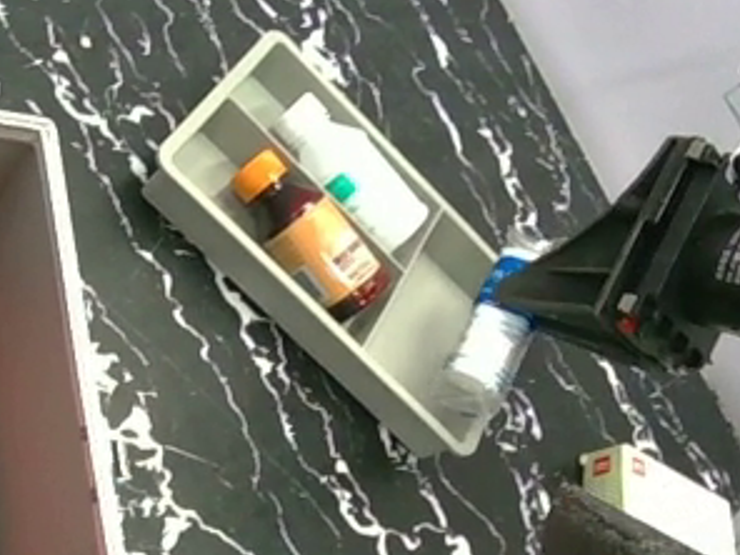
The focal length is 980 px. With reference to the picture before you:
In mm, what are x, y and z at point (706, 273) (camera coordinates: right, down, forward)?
(153, -1, 470)

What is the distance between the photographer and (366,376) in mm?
532

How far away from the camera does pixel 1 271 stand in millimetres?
365

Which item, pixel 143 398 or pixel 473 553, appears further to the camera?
pixel 473 553

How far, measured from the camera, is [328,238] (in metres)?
0.526

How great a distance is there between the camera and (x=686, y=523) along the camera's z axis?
0.644 metres

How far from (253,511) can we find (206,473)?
31mm

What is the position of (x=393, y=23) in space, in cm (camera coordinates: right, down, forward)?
(1.5, -17.8, 72.2)

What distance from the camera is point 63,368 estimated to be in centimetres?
32.2

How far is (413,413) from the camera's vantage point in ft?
1.761

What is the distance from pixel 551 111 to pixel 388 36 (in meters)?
0.168

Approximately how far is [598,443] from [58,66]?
1.389 ft

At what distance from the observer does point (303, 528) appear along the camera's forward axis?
1.614 ft

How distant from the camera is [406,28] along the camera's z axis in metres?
0.729

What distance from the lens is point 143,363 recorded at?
0.471 meters

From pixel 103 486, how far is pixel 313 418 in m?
0.231

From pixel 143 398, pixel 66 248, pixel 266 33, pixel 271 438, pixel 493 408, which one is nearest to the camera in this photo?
pixel 66 248

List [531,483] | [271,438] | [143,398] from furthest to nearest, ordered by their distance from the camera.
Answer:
[531,483], [271,438], [143,398]

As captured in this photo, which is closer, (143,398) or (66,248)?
(66,248)

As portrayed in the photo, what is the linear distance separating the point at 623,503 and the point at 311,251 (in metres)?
0.260

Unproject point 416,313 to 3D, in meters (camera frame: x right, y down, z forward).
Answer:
(0.027, 0.023, 0.612)

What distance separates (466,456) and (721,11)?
42.7cm

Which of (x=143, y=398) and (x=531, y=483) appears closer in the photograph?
(x=143, y=398)
